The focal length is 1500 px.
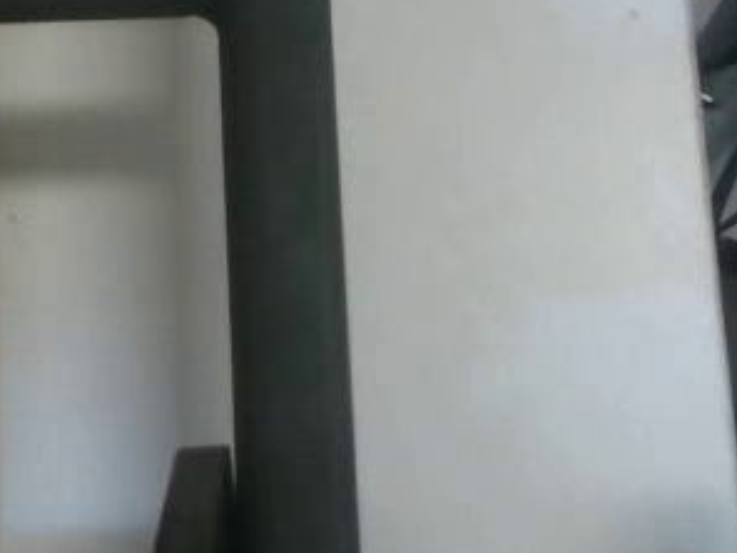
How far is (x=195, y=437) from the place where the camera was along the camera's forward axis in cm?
25.6

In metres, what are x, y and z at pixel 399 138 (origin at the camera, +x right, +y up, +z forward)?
(0.006, 0.025, 0.266)

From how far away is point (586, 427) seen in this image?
10.21 inches

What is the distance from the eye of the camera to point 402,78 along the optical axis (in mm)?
268

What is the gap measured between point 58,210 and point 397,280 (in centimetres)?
6.1

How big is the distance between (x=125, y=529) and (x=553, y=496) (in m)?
0.072

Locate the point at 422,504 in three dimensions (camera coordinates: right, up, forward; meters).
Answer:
(0.009, -0.038, 0.256)

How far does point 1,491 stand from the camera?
0.254 m

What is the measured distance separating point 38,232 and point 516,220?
0.274 feet

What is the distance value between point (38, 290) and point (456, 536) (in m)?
0.083

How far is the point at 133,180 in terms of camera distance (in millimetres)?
263

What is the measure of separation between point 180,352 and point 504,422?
2.23 inches

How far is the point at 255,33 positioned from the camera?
0.529 ft

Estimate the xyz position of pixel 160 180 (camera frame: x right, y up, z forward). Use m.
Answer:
(-0.037, 0.017, 0.263)

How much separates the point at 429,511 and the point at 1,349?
3.08 inches

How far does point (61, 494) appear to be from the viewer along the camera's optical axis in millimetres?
254

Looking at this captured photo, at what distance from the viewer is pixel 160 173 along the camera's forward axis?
26.3cm

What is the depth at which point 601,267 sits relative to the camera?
26.4 centimetres
